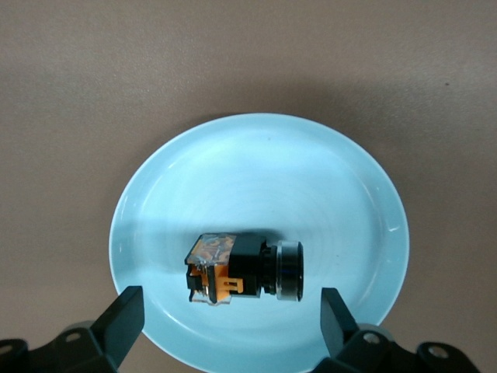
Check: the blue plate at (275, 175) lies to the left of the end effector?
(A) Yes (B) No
(B)
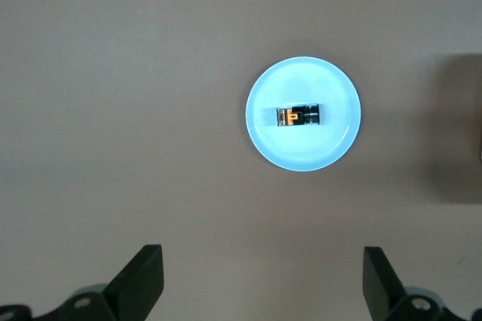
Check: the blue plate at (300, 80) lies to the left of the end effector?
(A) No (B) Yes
(A)
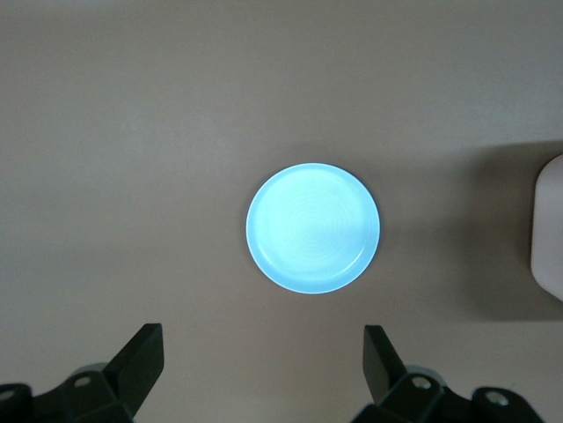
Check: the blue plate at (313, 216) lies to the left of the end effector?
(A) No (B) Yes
(A)
